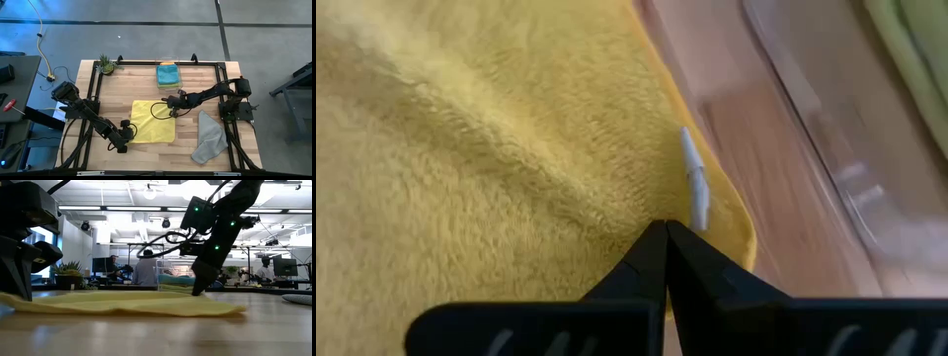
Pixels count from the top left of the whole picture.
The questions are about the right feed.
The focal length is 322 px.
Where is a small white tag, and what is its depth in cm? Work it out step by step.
Position in the image: (694, 183)
Opposite edges: (692, 139), (702, 231)
Size in the image = sqrt((702 - 692)^2 + (231 - 139)^2) = 93 px
True size ≈ 3.2 cm
Distance from the camera = focal length * true size / size in the image = 322 * 3.2 / 93 = 11.1 cm
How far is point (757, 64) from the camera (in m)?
0.13
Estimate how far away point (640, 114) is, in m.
0.11
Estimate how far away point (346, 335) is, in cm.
9.1
